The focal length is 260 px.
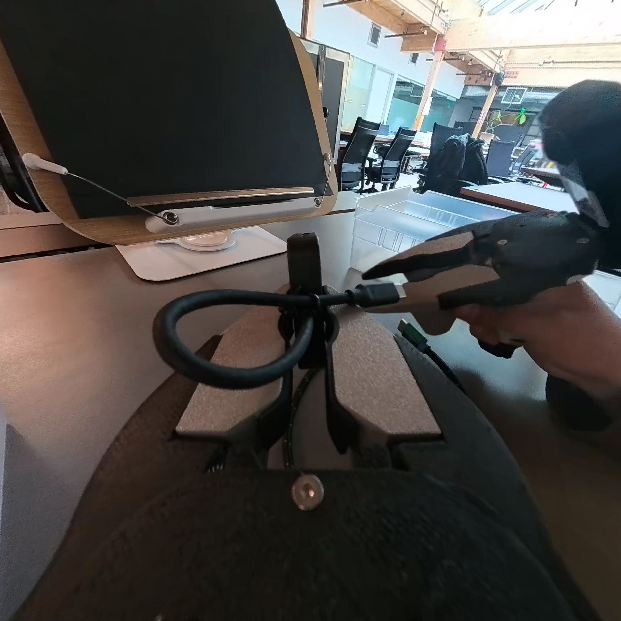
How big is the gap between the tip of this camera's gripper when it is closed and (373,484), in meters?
0.11

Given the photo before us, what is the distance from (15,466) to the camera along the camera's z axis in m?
0.15

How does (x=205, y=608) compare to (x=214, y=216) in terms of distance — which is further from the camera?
(x=214, y=216)

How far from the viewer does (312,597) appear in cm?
3.8

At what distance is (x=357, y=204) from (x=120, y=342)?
1.018 feet

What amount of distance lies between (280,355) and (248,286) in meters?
0.26

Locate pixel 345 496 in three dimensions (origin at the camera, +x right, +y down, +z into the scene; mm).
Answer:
(7, 35, 49)

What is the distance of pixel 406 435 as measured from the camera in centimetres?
6.4

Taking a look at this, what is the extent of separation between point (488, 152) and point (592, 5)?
438.3 cm

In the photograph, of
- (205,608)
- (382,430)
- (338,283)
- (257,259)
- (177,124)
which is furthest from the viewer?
(257,259)

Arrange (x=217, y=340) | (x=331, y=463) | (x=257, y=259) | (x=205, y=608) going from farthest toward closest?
(x=257, y=259) > (x=331, y=463) > (x=217, y=340) > (x=205, y=608)

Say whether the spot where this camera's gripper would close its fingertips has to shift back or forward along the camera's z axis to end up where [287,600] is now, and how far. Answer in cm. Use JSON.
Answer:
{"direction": "back", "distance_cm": 11.4}

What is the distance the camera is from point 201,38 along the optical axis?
0.26m

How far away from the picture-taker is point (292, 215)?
33.9cm

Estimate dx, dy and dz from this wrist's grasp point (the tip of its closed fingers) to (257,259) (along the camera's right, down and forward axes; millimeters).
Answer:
(-80, -62, 242)

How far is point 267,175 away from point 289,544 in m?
0.33

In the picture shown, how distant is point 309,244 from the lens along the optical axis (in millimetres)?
111

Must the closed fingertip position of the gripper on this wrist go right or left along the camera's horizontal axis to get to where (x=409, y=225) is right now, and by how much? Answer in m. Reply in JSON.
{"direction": "right", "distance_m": 0.123}

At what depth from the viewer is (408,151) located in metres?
3.96

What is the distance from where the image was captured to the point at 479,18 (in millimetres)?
4998

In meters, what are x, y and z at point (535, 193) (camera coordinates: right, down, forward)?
(1.444, -0.752, 1.675)

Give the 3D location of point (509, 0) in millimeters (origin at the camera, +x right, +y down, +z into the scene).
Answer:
(3605, -5629, 4726)

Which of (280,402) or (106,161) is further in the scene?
(106,161)

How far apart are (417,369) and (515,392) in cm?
23.4

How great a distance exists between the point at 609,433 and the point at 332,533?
11.65 inches

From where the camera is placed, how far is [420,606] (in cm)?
3.8

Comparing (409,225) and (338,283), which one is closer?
(409,225)
